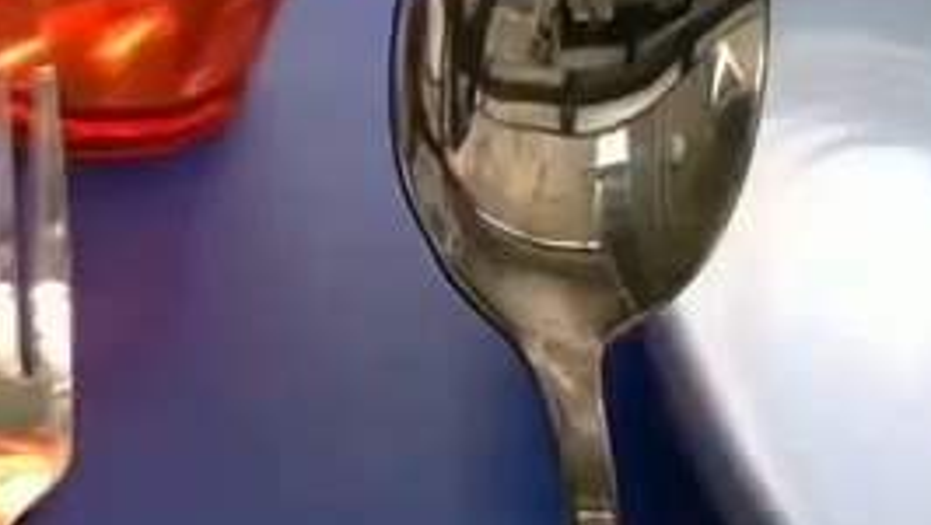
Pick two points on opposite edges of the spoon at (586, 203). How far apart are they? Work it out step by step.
Actual size ≈ 3.2 cm
Endpoints: (411, 203), (736, 203)
Apparent size = 736 - 411 = 325 px
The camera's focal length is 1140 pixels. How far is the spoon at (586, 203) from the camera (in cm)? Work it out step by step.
Depth = focal length × actual size / apparent size = 1140 × 3.2 / 325 = 11.2 cm
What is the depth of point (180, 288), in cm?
17.5
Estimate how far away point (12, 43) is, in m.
0.177
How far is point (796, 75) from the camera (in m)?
0.245
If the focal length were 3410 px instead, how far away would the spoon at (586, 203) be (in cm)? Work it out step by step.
Depth = focal length × actual size / apparent size = 3410 × 3.2 / 325 = 33.6 cm
